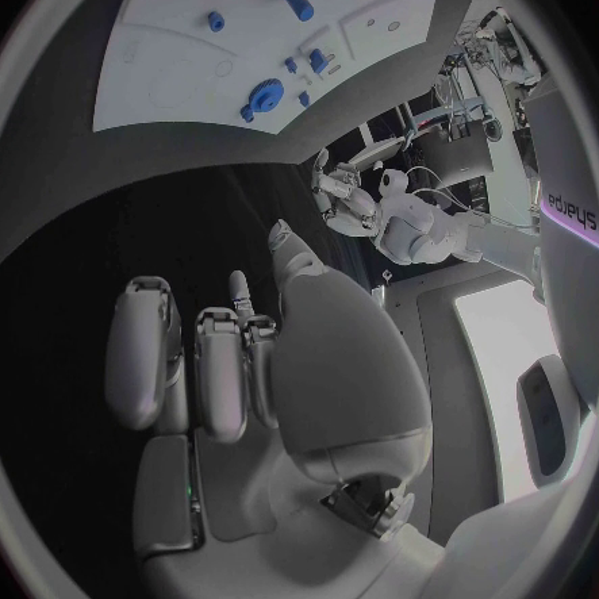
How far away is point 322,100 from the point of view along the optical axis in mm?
329

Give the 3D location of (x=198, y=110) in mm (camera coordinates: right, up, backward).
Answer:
(-138, 213, -176)

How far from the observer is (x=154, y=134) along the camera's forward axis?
0.16 metres

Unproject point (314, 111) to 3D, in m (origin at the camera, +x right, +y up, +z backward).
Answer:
(0.043, 0.374, -0.362)

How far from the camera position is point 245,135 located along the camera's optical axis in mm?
323

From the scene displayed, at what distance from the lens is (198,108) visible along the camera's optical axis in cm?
17.4

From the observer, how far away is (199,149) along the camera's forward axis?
0.27 m

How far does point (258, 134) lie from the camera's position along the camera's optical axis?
34.8 centimetres

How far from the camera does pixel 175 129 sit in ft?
0.60

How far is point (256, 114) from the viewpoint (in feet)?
0.87

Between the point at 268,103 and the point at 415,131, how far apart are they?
1.40 m

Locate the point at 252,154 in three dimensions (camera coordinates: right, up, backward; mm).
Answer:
(-125, 317, -426)

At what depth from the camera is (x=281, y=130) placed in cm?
38.5
